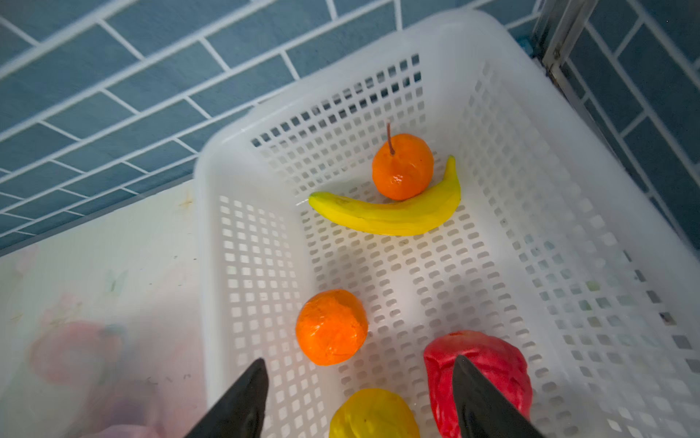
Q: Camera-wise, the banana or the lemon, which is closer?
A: The lemon.
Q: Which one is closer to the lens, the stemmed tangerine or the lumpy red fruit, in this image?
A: The lumpy red fruit.
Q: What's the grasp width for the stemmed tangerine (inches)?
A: 2.3 inches.
